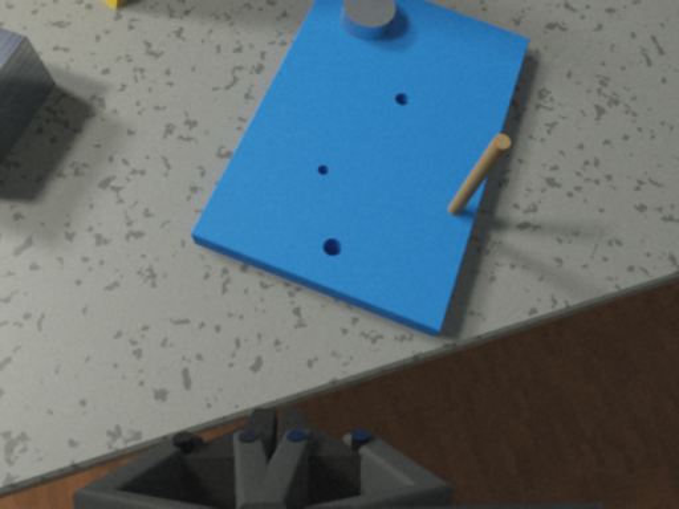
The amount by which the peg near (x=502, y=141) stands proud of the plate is 6 cm.
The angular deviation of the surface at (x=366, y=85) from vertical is 90°.
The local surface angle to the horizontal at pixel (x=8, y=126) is 90°.
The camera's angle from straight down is 22°.
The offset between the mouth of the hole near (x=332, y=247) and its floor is 1 cm.
